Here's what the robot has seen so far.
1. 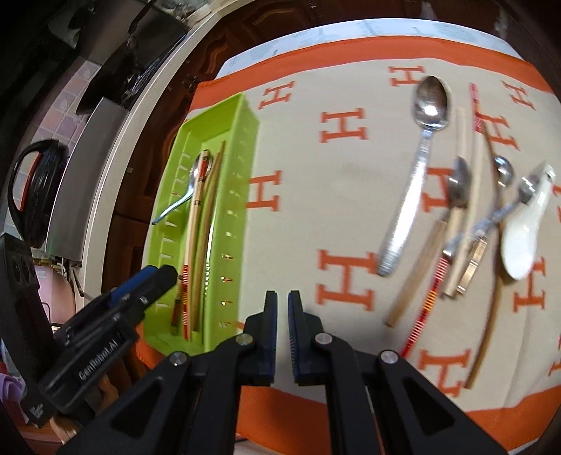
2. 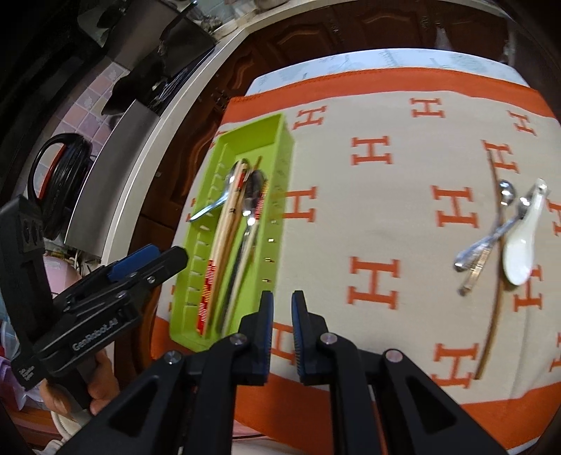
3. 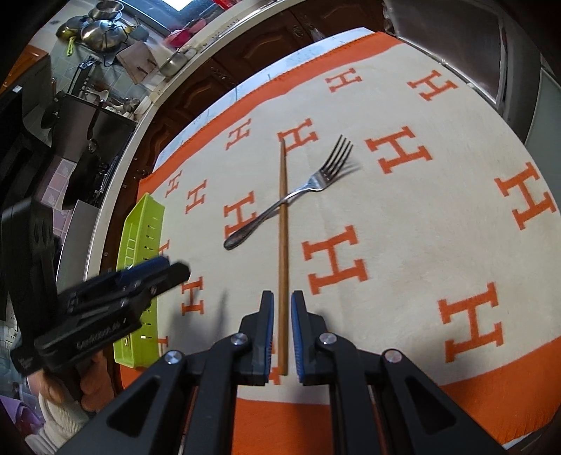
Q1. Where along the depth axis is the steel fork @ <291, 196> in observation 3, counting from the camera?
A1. 19.5 centimeters

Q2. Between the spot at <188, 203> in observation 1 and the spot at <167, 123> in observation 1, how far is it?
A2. 31.3 centimeters

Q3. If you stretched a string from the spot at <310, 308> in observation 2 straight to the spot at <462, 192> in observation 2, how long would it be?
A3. 19.7 centimeters

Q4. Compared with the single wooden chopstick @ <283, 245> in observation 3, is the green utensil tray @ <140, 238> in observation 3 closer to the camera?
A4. no

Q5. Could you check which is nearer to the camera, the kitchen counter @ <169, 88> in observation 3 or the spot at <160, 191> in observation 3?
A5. the spot at <160, 191> in observation 3

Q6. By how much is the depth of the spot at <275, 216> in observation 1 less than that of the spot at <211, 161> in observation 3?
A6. 11.0 centimeters

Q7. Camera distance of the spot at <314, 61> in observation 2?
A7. 35.3 centimeters

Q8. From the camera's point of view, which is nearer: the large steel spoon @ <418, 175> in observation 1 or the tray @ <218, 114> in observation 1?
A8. the large steel spoon

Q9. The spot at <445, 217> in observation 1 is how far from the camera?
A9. 13.0 centimeters

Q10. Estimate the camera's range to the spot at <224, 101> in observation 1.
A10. 21.7 centimeters

